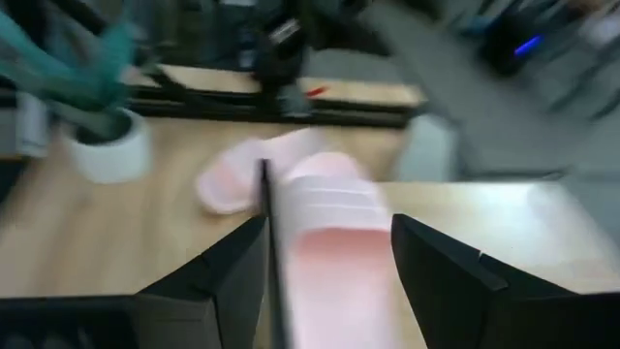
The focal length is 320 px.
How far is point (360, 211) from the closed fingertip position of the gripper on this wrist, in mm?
151

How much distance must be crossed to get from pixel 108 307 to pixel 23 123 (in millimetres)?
662

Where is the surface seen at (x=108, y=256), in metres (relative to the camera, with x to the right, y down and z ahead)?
(-0.256, 0.108, 0.402)

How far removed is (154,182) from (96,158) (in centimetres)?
8.7

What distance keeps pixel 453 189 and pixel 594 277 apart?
0.166 metres

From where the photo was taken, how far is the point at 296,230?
0.240 metres

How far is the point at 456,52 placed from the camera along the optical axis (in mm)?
3458

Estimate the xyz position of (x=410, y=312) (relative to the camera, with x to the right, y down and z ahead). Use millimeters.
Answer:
(89, 121, 272)

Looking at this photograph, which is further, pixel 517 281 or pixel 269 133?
pixel 269 133

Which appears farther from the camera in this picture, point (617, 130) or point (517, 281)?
point (617, 130)

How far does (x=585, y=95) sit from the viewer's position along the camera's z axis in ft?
9.395

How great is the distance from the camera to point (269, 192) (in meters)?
0.295

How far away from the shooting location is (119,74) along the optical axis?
0.411m

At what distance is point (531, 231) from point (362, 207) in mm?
247

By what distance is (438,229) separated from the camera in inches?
13.52

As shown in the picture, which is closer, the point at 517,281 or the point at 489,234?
the point at 517,281

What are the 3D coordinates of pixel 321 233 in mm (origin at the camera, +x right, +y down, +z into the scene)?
(10, 46, 240)

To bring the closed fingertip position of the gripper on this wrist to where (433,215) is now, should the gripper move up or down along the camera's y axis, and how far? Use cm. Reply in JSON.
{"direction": "down", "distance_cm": 3.0}

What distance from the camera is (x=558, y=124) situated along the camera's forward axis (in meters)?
2.747

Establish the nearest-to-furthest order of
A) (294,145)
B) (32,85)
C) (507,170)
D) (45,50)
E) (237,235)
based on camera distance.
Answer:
(237,235), (32,85), (45,50), (294,145), (507,170)

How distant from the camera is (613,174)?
7.748 ft

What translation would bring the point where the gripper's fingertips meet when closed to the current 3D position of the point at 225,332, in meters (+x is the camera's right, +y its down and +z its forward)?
(-0.028, 0.015, -0.044)

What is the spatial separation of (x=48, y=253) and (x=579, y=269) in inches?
24.48

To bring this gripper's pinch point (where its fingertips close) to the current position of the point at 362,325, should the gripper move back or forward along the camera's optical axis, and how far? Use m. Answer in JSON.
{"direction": "forward", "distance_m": 0.122}

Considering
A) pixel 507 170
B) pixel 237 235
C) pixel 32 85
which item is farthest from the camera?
pixel 507 170

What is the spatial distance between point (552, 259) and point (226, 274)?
0.406 meters

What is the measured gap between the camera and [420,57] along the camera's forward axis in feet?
10.541
